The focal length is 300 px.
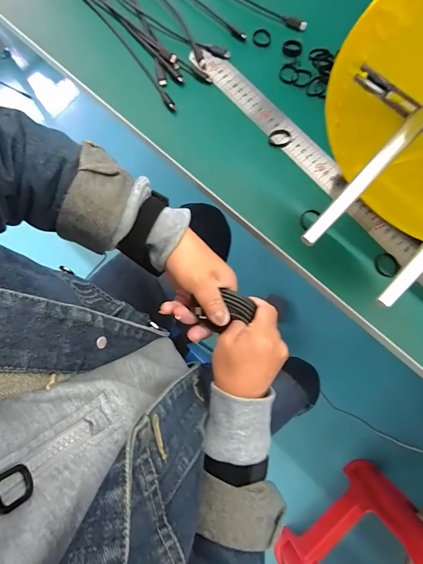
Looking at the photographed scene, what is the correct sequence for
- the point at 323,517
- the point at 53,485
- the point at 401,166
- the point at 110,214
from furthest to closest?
1. the point at 323,517
2. the point at 110,214
3. the point at 401,166
4. the point at 53,485

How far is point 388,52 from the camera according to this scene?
7.36 inches

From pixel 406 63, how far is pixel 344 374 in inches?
38.07

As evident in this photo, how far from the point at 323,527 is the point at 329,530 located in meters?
0.023

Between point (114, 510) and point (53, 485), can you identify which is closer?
point (114, 510)

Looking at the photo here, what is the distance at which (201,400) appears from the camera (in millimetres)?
310

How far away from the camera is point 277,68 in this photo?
418mm

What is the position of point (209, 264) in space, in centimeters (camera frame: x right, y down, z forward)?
(-0.2, -1.8, 30.0)

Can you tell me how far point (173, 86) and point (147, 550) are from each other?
1.574 feet

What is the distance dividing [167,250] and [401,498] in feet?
3.125

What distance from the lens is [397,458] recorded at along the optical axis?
102.2 cm

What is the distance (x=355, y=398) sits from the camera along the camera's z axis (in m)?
0.962

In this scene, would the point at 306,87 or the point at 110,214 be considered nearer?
the point at 110,214

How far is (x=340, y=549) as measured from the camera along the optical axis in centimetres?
98.2

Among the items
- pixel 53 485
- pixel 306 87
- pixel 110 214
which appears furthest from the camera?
pixel 306 87

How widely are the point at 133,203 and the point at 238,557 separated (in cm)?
32.0

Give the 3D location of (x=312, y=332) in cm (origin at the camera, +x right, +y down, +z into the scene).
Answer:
(35.3, 17.5, 106.8)

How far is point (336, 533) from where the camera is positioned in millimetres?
795

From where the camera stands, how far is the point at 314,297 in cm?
107.2

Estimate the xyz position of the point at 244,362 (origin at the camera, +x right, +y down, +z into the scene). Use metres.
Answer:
(0.030, 0.073, 0.277)

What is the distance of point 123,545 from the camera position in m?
0.132

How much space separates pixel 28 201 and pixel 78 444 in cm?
21.4

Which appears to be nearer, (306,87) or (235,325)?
(235,325)
